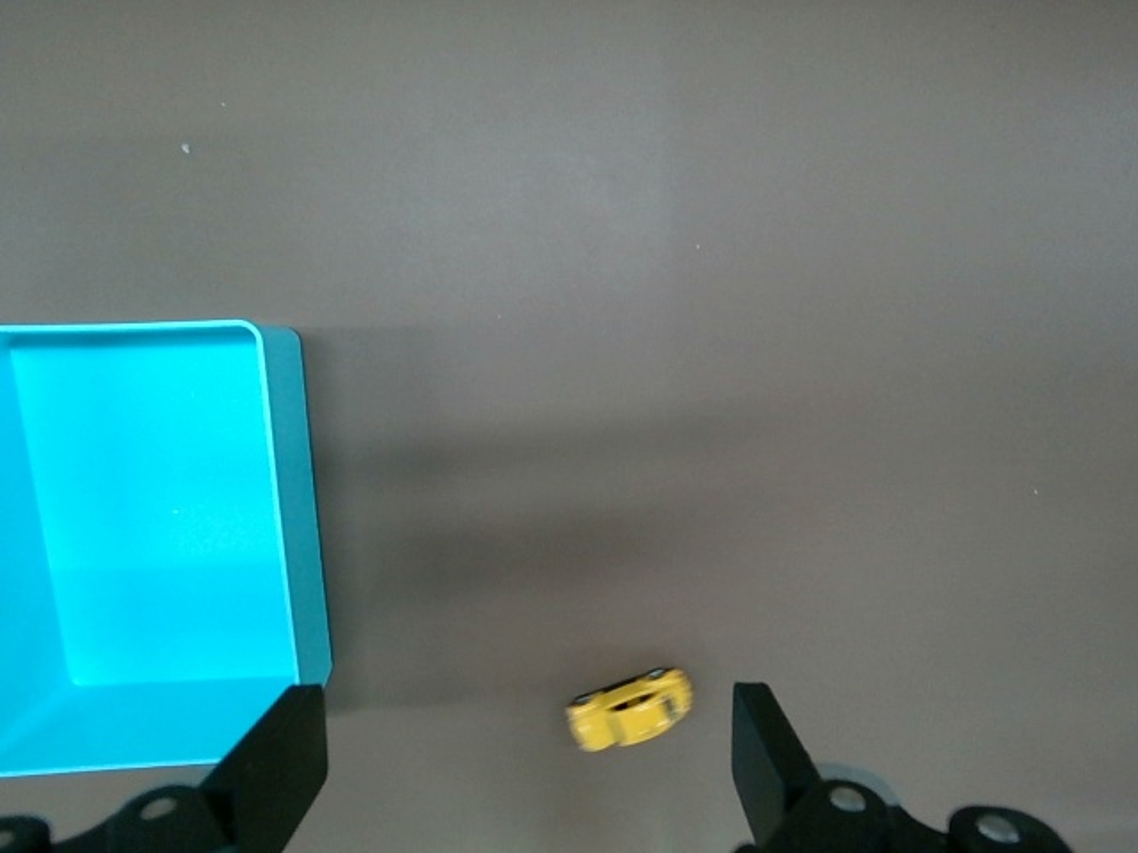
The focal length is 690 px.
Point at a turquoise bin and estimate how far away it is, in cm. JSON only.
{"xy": [164, 612], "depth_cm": 57.4}
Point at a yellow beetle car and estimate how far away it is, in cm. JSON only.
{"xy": [637, 709], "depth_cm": 58.9}
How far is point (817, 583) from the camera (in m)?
0.610
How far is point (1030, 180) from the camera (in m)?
0.544
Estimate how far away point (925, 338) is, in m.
0.567
